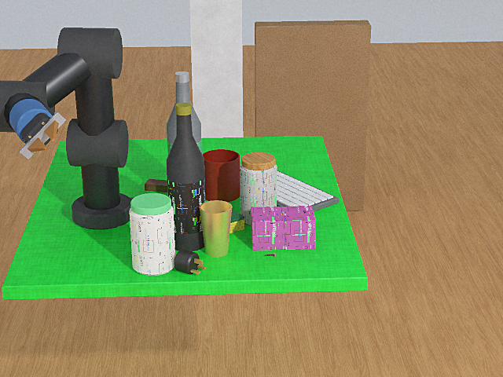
nearest pick (the plug at column 188, row 262, the block at column 156, row 185): The plug
point column 266, row 202/point column 290, row 75 closer to camera: Point column 266, row 202
point column 181, row 231 z-depth: 2.0 m
the cup at column 216, row 227 observed depth: 1.9 m
depth of point column 128, row 113: 5.2 m
camera range to point column 87, row 194: 2.1 m
measured distance the plug at column 188, row 262 to the box at column 283, row 228: 0.2 m
estimated depth of the box at column 283, row 228: 2.0 m
